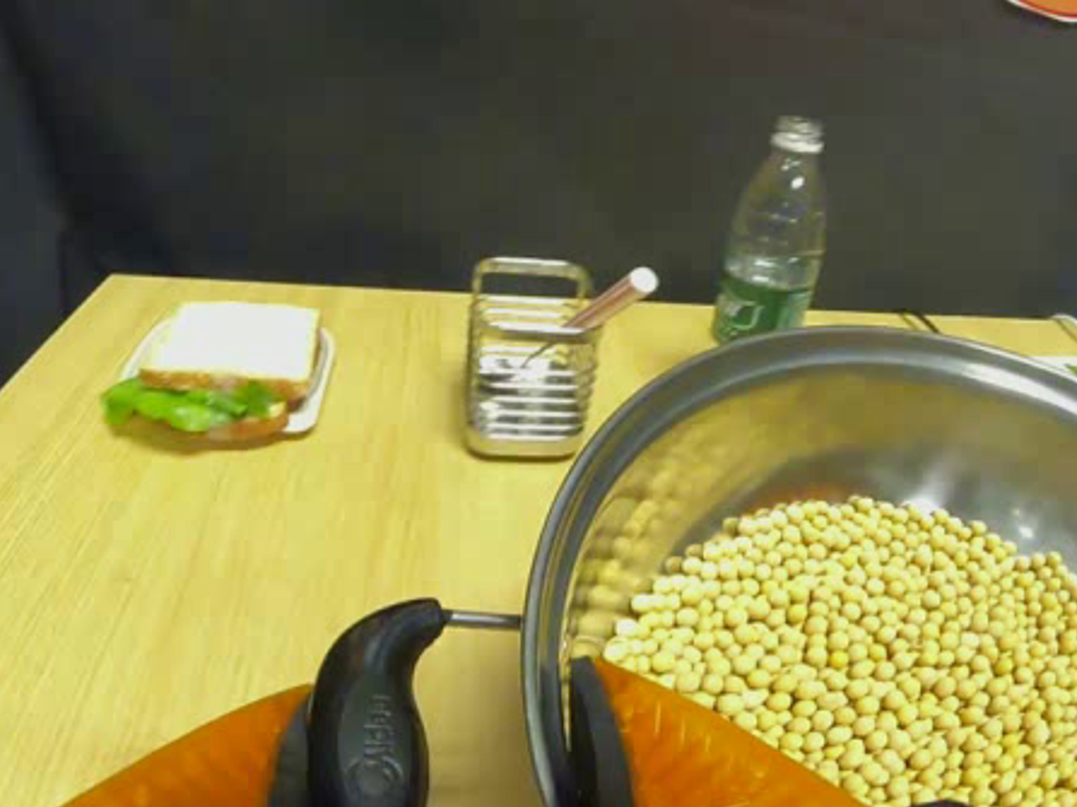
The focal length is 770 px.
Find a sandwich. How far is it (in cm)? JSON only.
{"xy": [220, 381], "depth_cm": 45.5}
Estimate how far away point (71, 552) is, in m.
0.357
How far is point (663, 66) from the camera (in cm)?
65.9
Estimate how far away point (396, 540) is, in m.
0.397
